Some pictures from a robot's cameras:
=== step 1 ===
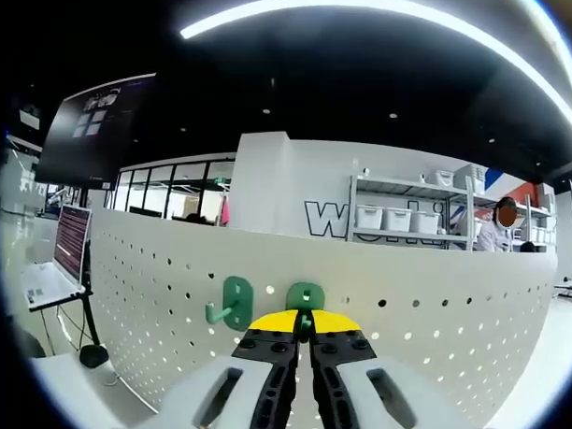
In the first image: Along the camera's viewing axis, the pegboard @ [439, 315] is 0.10 m out.
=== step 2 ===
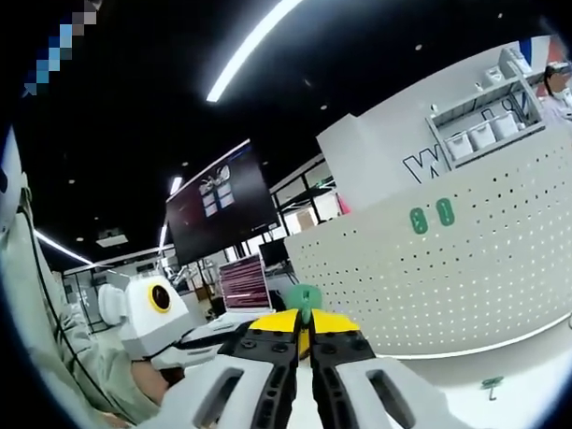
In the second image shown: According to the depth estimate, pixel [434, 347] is 0.25 m from the camera.
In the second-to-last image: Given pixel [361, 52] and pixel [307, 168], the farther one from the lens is pixel [307, 168].
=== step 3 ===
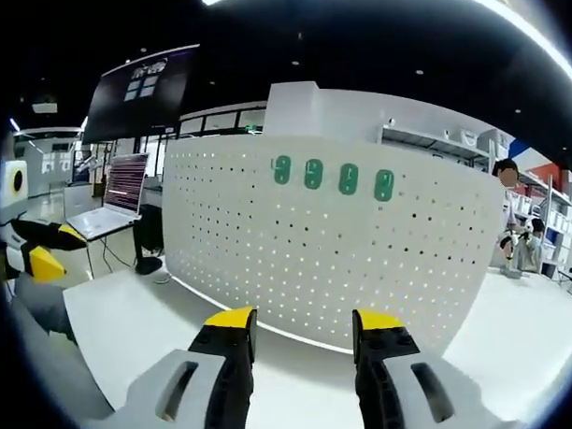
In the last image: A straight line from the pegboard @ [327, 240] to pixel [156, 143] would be 6.12 m long.
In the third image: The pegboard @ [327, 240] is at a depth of 0.29 m.
